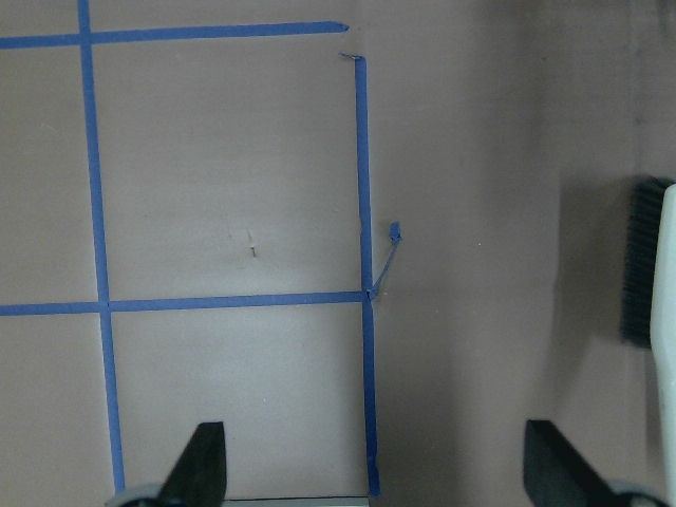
Pixel (603, 267) appears at a camera distance of 44.5 centimetres.
Pixel (137, 484) sits deeper in the scene than pixel (550, 426), by 32.4 centimetres.
The photo places pixel (275, 90) at a depth of 43.3 centimetres.
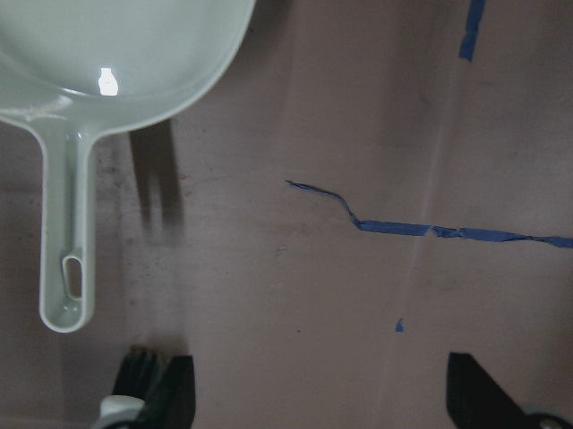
Pixel (538, 361) appears at a camera distance of 39.4 centimetres.
Pixel (336, 303) sits deeper in the scene than pixel (506, 114), by 6.0 centimetres.
The photo places pixel (32, 24) at a depth of 29.0 centimetres.
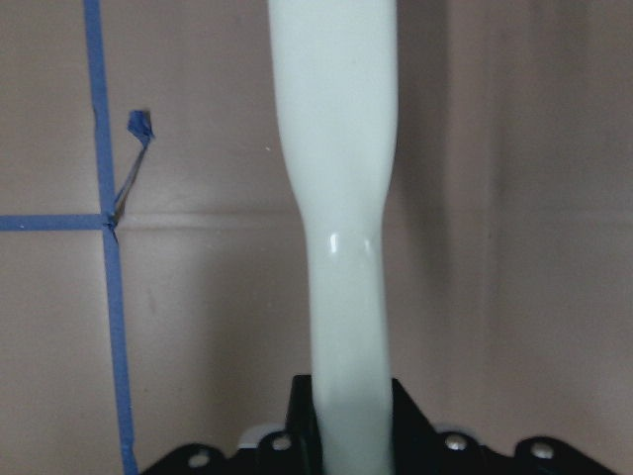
Pixel (259, 252) appears at a camera distance of 29.4 centimetres.
Pixel (121, 93) sits deeper in the scene than pixel (292, 55), by 14.5 centimetres.
The photo places pixel (545, 458) at a depth of 10.3 centimetres.
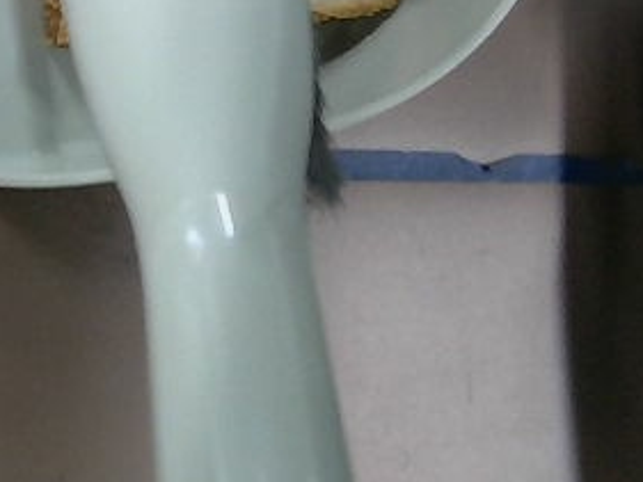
Pixel (159, 190) appears at a camera distance of 12.9 centimetres.
Pixel (564, 161) sits deeper in the scene than pixel (165, 252), by 26.4 centimetres.
The photo places pixel (321, 227) at a depth of 34.2 centimetres.
